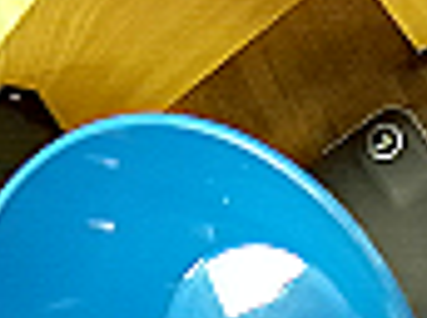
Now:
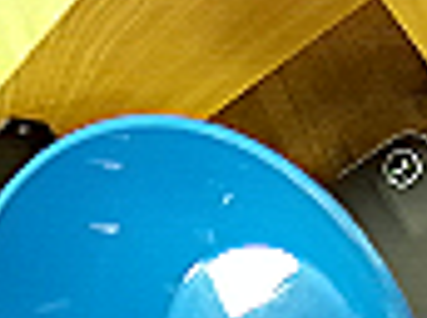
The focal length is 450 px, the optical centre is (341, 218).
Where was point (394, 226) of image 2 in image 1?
[377, 199]
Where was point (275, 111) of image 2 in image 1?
[260, 91]
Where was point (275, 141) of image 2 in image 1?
[261, 122]
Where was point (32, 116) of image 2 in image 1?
[22, 84]
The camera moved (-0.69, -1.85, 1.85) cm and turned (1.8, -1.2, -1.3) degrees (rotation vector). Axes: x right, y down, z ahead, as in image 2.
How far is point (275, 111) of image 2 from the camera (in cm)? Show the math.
Same point in image 1: (260, 91)
Lens distortion: small
Corrected for the turn = (260, 91) rotated by (-1.8, 1.2, 1.3) degrees = (273, 105)
Parallax in y = 105 − 111 = -6 px, too small to triangulate
Estimated depth ≈ 109.7 cm
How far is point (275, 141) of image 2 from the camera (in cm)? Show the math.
Same point in image 1: (261, 122)
Lens distortion: small
Corrected for the turn = (261, 122) rotated by (-1.8, 1.2, 1.3) degrees = (273, 135)
Parallax in y = 135 − 141 = -6 px, too small to triangulate
Estimated depth ≈ 110.0 cm
